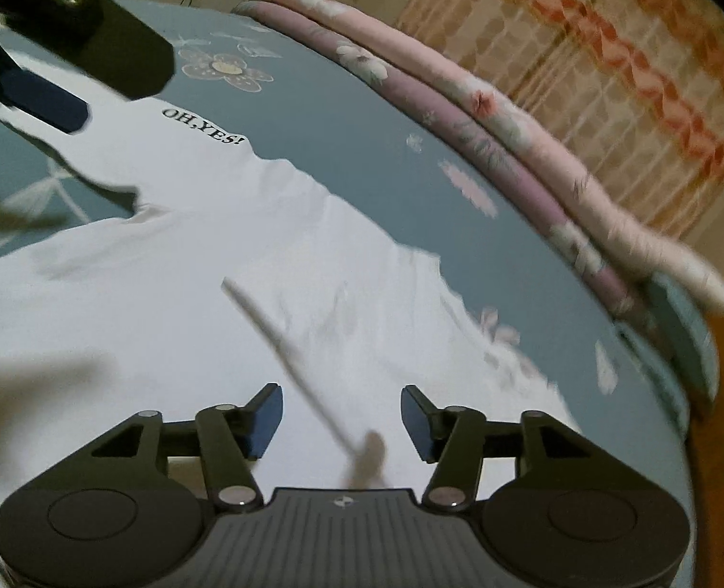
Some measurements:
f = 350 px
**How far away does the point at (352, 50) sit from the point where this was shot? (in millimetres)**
about 863 millimetres

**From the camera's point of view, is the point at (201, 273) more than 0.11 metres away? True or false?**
true

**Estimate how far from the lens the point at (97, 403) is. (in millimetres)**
about 115 millimetres

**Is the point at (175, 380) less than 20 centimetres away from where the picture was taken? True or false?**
true

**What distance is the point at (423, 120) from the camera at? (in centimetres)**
about 83.4 centimetres

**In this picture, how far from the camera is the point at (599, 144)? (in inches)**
about 65.2 inches

